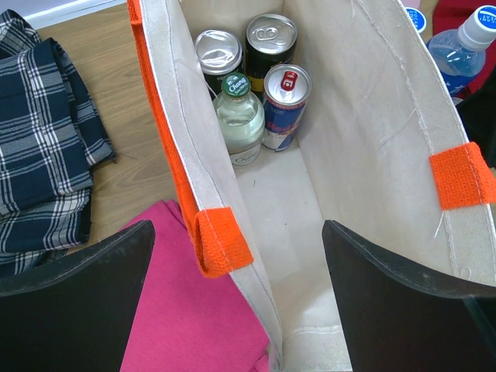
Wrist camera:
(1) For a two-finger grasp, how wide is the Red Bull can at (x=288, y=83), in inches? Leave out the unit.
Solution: 1.7
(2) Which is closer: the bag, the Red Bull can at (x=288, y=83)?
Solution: bag
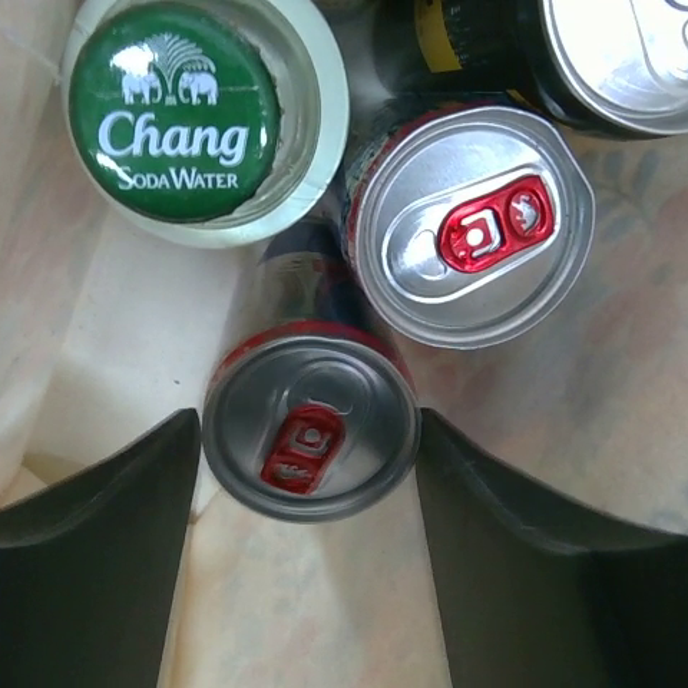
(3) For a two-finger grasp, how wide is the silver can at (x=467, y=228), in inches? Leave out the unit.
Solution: 2.1
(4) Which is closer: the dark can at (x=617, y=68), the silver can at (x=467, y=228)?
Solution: dark can
